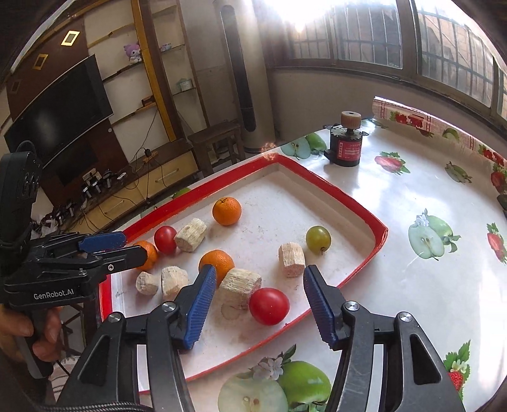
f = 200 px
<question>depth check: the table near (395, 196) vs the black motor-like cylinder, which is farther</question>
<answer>The black motor-like cylinder.</answer>
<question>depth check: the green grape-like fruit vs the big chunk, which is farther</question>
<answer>The green grape-like fruit.</answer>
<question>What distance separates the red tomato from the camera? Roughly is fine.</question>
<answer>0.14 m.</answer>
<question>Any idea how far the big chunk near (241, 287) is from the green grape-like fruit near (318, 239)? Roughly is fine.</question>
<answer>0.09 m.</answer>
